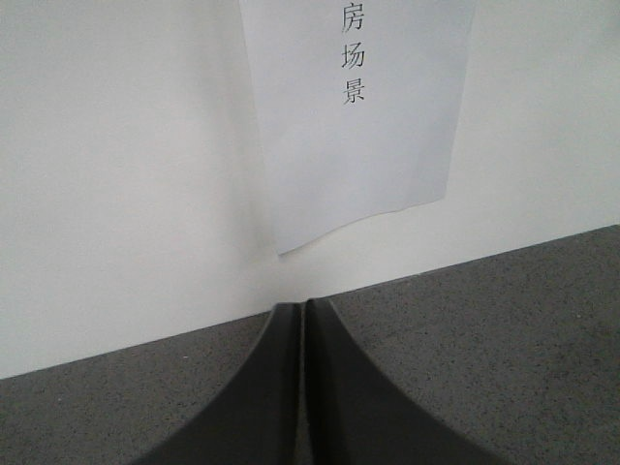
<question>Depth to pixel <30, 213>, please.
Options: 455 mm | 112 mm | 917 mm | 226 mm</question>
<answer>455 mm</answer>
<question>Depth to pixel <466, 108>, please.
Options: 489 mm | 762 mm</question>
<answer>489 mm</answer>
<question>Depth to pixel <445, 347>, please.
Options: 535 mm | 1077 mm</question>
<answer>535 mm</answer>
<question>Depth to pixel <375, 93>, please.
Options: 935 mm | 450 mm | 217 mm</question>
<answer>450 mm</answer>
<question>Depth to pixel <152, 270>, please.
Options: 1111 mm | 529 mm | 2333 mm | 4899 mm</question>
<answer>529 mm</answer>
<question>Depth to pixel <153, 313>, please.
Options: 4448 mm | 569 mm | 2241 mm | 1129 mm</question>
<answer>569 mm</answer>
